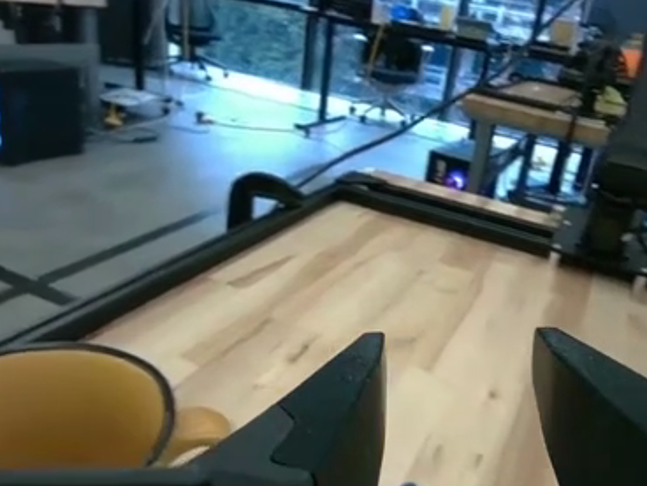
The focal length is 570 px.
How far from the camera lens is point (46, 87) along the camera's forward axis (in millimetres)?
3274

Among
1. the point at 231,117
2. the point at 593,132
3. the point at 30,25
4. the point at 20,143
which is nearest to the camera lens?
the point at 593,132

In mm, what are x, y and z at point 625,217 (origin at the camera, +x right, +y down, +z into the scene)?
(375, -32, 664)

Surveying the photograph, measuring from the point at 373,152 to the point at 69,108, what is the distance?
185.3 cm

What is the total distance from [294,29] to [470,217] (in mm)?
4680

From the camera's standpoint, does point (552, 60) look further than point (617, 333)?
Yes

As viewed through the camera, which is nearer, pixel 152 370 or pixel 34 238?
pixel 152 370

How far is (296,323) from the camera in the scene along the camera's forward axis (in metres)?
0.516

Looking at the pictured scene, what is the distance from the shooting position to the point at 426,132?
468.2 cm

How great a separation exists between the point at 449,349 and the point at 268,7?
5129 millimetres

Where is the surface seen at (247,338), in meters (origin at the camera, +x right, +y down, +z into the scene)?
(-0.061, 0.080, 0.485)

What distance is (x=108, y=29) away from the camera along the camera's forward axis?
4.300 meters

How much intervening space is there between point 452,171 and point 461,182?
76mm

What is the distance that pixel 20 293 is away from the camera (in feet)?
7.002

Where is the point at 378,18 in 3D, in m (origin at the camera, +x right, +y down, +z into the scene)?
(0.429, -1.693, 4.318)

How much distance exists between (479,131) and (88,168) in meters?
2.278

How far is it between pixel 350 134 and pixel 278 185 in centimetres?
411.0

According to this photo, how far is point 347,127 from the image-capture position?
490.8cm

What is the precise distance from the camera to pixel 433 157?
270.7cm

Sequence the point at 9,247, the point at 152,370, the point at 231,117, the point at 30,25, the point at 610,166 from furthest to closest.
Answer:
1. the point at 231,117
2. the point at 30,25
3. the point at 9,247
4. the point at 610,166
5. the point at 152,370

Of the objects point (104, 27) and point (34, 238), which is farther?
point (104, 27)

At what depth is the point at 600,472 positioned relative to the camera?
0.237ft

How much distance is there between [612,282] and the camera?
664 mm
